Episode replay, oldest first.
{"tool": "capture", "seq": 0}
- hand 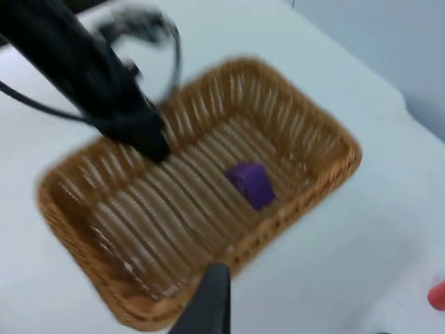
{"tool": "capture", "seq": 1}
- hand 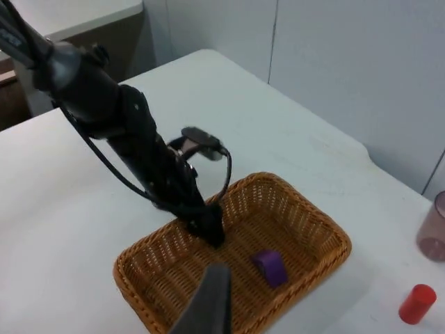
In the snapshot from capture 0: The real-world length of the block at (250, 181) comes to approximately sixty-nine millimetres.
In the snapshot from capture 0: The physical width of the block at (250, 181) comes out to forty-six millimetres.
